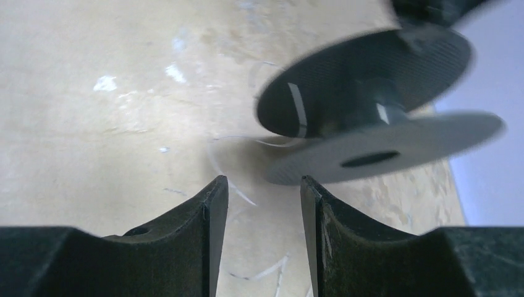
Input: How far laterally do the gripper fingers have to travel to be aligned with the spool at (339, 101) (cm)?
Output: It's 6.0 cm to the right.
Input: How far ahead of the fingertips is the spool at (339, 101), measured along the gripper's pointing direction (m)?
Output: The spool at (339, 101): 0.084 m.
